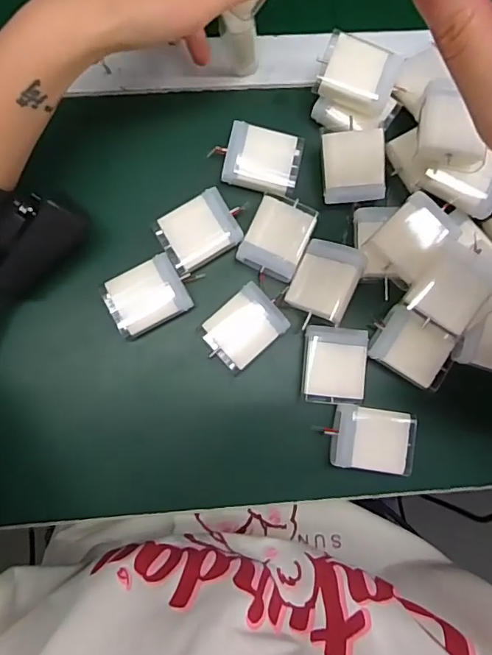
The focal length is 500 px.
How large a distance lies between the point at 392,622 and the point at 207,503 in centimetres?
14.1

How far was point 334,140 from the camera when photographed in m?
0.332

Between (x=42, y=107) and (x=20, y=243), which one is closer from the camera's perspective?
(x=42, y=107)

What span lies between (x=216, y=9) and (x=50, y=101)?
101mm

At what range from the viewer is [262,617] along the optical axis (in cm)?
26.2

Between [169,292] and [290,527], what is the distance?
230 millimetres

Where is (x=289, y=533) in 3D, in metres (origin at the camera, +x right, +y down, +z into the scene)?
(0.037, 0.174, 0.419)

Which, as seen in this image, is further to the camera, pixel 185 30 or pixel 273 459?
pixel 273 459

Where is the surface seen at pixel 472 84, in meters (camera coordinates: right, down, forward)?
(0.073, -0.079, 0.160)

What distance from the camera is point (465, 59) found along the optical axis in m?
0.157

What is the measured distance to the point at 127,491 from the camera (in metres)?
0.339

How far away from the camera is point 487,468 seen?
356 mm

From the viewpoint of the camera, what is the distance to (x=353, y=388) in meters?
0.329

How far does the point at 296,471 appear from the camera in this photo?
1.153 feet

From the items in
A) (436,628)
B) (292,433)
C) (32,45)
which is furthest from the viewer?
(292,433)

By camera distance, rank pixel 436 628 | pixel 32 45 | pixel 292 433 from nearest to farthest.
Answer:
pixel 32 45 < pixel 436 628 < pixel 292 433

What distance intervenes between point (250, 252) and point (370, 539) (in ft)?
0.839

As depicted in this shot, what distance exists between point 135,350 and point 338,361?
0.138 metres

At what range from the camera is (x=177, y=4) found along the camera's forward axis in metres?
0.254

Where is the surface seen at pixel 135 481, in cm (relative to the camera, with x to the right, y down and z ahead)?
(-7.5, 10.6, 33.9)

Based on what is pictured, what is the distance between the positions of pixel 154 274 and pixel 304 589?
0.710ft

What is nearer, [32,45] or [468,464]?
[32,45]

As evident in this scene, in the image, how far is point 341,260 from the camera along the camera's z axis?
32.4 cm
